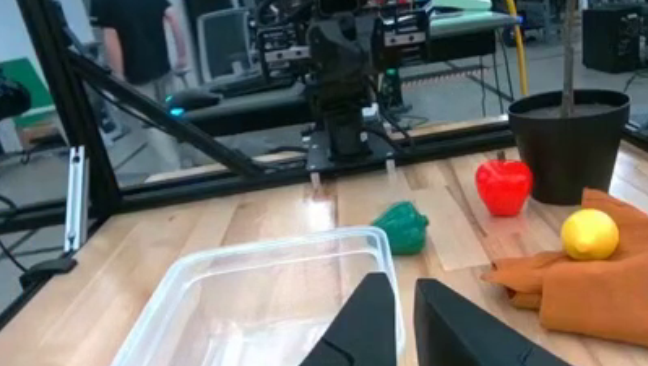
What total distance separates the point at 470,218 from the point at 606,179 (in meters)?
0.146

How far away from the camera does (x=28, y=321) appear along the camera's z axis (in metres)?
0.522

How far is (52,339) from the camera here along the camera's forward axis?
1.570 feet

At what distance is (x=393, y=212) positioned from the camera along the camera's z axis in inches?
19.95

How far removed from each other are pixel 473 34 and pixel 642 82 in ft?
11.499

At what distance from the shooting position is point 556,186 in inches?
21.17

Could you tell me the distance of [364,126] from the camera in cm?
79.2

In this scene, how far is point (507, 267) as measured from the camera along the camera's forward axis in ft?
1.395

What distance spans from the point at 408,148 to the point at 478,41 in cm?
41.5

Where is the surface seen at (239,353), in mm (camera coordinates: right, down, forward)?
(-65, 131, 402)

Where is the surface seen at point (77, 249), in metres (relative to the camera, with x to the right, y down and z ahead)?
(-0.314, 0.086, 0.681)

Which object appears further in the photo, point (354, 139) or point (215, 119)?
point (215, 119)

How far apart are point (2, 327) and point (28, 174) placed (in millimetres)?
4269

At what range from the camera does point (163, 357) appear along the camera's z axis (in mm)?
333

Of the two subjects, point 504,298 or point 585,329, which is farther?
point 504,298

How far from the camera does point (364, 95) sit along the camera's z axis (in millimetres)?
734

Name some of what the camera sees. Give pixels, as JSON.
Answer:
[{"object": "person", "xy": [133, 23]}]

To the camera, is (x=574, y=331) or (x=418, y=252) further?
(x=418, y=252)
